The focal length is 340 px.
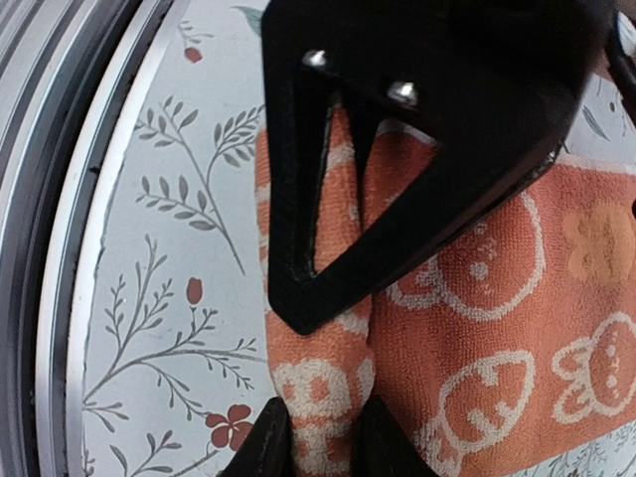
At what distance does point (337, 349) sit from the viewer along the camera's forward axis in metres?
0.080

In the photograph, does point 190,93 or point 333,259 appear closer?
point 333,259

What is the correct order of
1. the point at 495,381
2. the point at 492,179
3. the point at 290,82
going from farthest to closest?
the point at 495,381, the point at 290,82, the point at 492,179

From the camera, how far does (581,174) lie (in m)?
0.115

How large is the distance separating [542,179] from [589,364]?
0.083 m

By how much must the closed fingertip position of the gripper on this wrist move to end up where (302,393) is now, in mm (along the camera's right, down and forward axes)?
(-6, -14, -16)

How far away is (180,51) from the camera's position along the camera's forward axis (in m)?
0.110

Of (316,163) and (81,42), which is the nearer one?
(316,163)

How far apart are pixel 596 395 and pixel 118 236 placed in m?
0.202

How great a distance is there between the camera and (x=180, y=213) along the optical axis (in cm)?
10.5

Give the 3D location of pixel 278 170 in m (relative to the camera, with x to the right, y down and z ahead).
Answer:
(-0.009, -0.015, 0.077)

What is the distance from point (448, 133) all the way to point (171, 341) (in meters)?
0.100

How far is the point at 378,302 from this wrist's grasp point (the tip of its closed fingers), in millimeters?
37

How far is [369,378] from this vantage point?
3.31 inches

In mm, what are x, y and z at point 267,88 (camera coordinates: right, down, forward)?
(-12, -33, 71)

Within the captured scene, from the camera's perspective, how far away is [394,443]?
6.1 cm

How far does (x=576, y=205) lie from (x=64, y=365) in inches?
9.11

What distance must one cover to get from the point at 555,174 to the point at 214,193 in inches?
5.16

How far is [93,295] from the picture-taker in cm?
9.8

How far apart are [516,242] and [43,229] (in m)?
0.189

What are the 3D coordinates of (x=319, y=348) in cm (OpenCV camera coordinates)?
(0.0, 2.8, 8.1)

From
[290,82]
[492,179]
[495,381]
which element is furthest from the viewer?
[495,381]

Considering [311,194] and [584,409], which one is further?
[584,409]

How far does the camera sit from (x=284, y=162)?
7.6cm

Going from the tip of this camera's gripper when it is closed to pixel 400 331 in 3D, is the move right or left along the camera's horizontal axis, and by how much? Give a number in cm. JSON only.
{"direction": "right", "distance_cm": 2.4}

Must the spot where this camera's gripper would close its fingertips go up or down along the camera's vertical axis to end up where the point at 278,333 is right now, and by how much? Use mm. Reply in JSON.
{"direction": "up", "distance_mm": 26}

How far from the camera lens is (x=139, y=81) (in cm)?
12.4
